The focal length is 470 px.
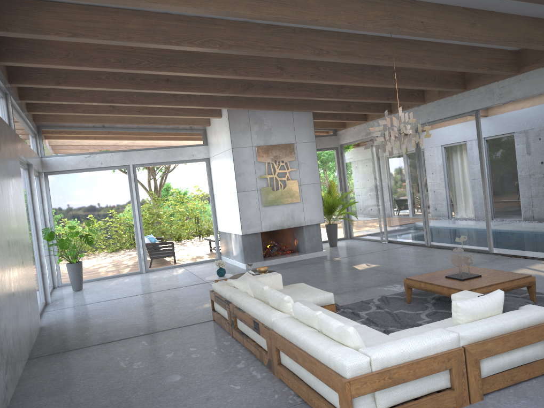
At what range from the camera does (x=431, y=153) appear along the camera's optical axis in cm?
1027

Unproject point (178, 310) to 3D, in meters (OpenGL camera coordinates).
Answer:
(-1.45, -1.65, -7.35)

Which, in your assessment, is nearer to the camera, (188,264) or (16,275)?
(16,275)

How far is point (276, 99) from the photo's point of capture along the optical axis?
10.1 m

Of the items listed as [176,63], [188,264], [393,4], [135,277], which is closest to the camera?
[393,4]

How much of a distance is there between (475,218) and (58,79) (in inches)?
312

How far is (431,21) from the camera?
18.9ft

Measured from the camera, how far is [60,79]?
7504mm

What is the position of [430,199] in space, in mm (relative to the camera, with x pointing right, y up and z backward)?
(3499, 106, -10478)

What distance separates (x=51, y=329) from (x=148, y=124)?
565 centimetres

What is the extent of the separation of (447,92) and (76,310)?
8033 millimetres

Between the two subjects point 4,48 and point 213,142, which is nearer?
point 4,48

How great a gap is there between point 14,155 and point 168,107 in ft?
10.8

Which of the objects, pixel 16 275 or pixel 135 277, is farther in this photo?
pixel 135 277

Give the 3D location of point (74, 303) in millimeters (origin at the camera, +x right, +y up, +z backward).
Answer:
(-3678, -1854, -8846)

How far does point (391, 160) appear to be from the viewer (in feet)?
38.2

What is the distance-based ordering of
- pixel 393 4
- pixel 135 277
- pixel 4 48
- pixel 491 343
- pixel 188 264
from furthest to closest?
pixel 188 264, pixel 135 277, pixel 4 48, pixel 393 4, pixel 491 343

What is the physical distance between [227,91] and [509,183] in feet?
30.4

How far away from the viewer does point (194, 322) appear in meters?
6.54

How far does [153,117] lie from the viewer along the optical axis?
11.3 metres

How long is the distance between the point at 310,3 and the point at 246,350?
12.6 feet

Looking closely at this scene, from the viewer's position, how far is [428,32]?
5.73 meters

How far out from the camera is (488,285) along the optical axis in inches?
210
